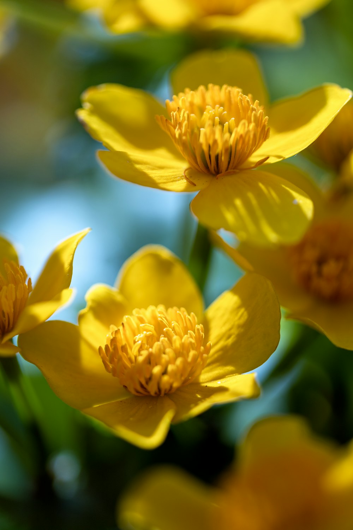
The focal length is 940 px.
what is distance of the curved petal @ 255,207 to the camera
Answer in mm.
140

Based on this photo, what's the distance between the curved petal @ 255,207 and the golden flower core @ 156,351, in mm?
26

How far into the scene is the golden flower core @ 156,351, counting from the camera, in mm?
141

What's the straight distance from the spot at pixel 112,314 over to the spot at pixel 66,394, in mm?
18

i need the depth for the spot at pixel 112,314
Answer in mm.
152

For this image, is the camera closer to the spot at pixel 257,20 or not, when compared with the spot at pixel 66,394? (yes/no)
No

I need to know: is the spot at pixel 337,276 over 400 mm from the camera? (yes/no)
No

